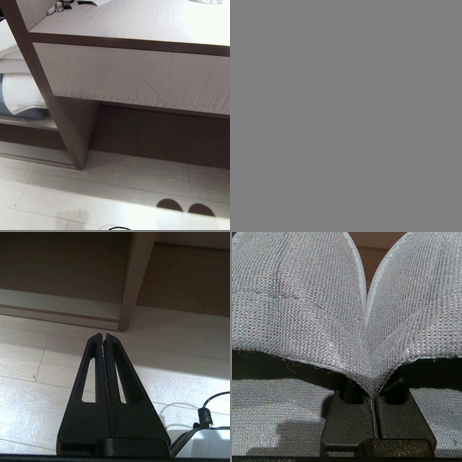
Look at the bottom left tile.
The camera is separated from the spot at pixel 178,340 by 32.7 inches.
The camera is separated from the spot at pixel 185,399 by 28.9 inches.
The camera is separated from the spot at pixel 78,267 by 33.2 inches.
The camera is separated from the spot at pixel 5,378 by 27.1 inches.
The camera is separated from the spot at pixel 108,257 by 34.6 inches.
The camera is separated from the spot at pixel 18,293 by 30.0 inches.
